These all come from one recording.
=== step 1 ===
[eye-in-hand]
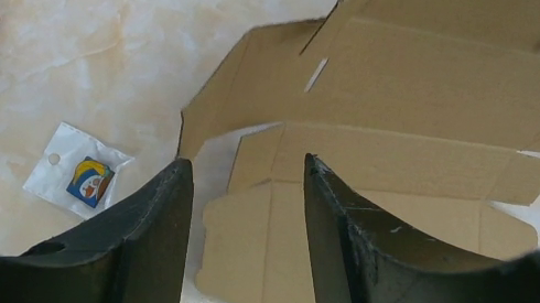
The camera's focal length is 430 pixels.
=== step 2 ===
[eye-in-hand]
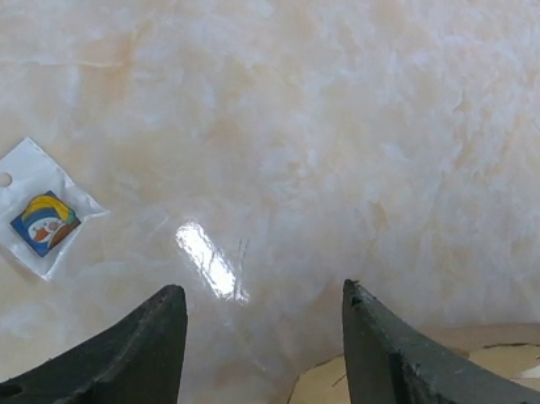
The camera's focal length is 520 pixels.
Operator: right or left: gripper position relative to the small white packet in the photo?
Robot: right
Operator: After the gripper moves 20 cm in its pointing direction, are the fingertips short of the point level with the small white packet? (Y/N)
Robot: N
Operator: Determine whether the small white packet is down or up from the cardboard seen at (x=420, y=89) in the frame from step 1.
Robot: down
